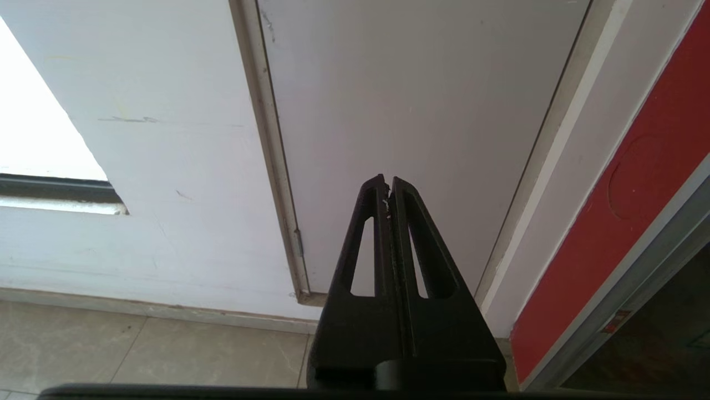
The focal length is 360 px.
### The spot at pixel x=265, y=205 nearer to the lens than the spot at pixel x=355, y=54?
no

### For this image, is the camera closer to the spot at pixel x=662, y=92 or not, when compared with the spot at pixel x=619, y=158?
yes

### Roughly how much farther back than the spot at pixel x=681, y=381 is the spot at pixel x=77, y=355?
0.376 m

### What distance separates the spot at pixel x=51, y=146 from the camera?
0.885 m

### Could you work out the distance between the spot at pixel x=662, y=92 and the spot at pixel x=681, y=381?
0.706 m

